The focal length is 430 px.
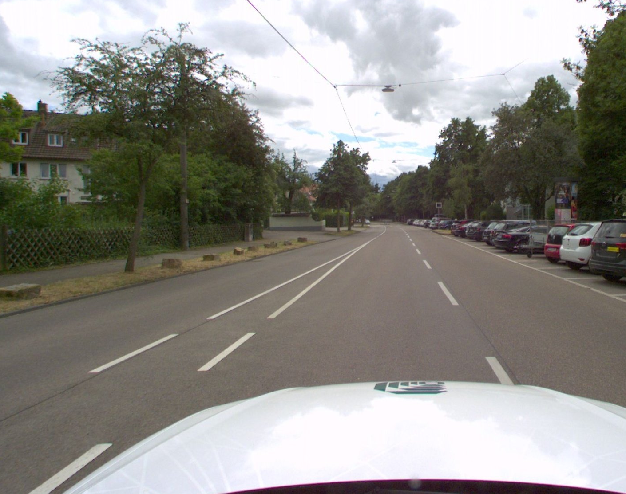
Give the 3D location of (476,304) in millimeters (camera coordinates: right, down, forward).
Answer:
(2978, 1043, 7444)

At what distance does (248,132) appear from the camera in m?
27.1

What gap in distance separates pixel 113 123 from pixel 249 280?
5465mm

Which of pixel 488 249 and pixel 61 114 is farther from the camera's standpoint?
pixel 488 249

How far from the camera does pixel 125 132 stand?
42.3 ft

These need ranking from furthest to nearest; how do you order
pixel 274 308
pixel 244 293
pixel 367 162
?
pixel 367 162, pixel 244 293, pixel 274 308

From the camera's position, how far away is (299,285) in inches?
431

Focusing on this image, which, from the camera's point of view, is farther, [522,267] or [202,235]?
[202,235]

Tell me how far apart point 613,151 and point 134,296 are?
3100 cm

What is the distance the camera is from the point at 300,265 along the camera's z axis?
15694mm

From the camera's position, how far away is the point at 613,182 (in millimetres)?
26823

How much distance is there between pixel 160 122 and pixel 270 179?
18.4 m

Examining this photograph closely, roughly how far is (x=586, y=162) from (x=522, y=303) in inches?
1105

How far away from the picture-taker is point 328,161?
44.9 m

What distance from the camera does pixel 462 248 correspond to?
21507mm

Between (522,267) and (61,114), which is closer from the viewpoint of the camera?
(61,114)

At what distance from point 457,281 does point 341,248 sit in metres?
14.4

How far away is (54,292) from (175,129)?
17.1ft

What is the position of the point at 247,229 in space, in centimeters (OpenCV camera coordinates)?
(-394, -122, 2959)

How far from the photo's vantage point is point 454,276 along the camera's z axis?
11.1 m

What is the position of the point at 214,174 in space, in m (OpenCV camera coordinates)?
(-5.41, -4.19, 26.55)

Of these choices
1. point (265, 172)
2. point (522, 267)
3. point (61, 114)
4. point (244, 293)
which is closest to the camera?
point (244, 293)

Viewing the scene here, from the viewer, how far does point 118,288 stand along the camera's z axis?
37.2 feet
